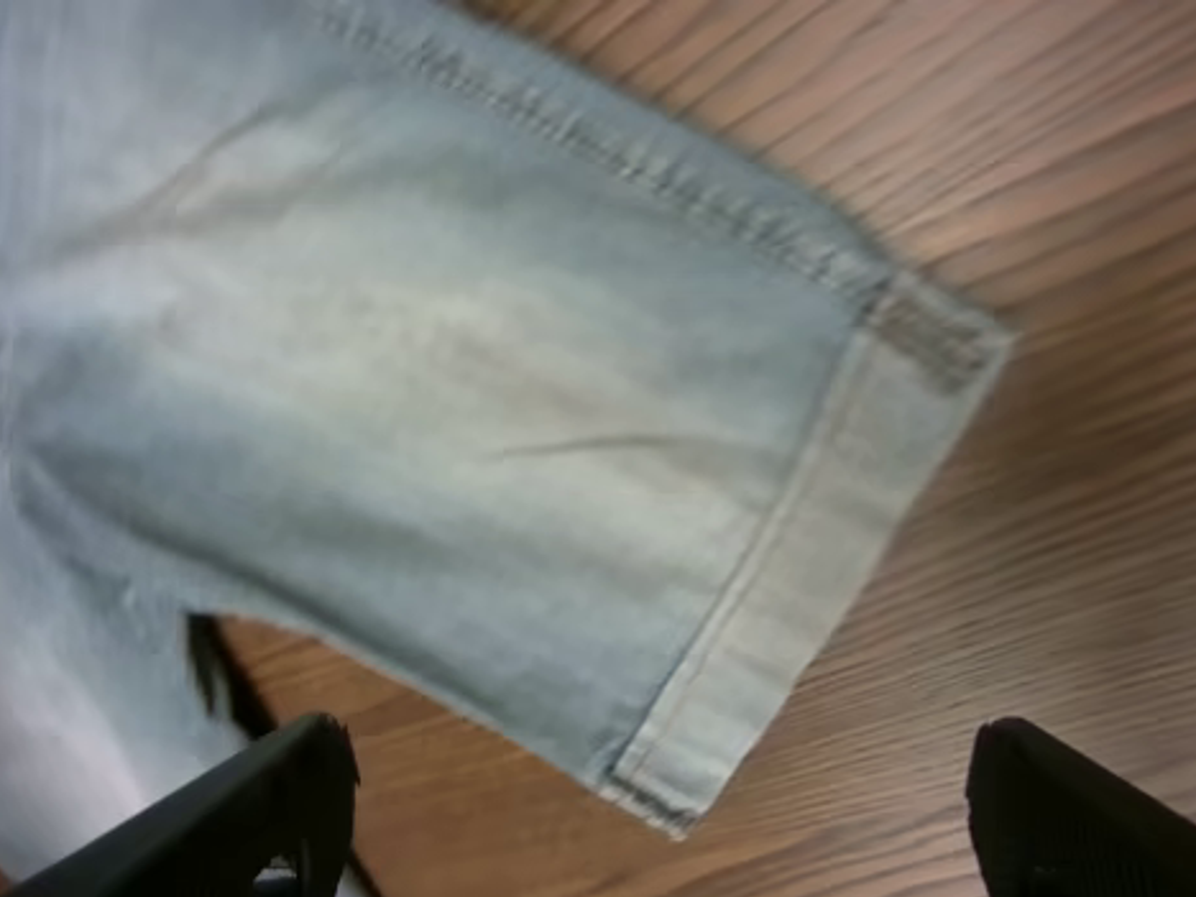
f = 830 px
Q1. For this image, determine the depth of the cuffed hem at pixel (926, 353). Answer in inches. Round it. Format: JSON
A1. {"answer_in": 9}

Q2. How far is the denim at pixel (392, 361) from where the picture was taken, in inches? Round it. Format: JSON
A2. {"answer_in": 11}

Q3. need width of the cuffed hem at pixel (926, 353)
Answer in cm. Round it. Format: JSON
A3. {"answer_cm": 3}

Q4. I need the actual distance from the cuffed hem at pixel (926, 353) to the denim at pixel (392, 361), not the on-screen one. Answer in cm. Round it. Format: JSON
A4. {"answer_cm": 18}

